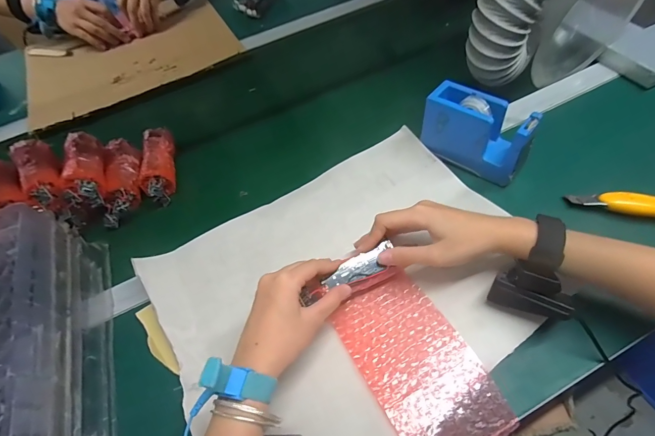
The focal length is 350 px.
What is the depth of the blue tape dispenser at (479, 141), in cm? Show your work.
Endpoints: (424, 109), (527, 152)
Physical size ≈ 13.9 cm
Size in the image = √((527 - 424)² + (152 - 109)²) = 112 px
Depth = focal length × physical size / size in the image = 350 × 13.9 / 112 = 43.4 cm
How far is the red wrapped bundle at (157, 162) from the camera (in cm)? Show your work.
Endpoints: (163, 128), (163, 206)
Physical size ≈ 11.0 cm
Size in the image = 206 - 128 = 78 px
Depth = focal length × physical size / size in the image = 350 × 11.0 / 78 = 49.4 cm
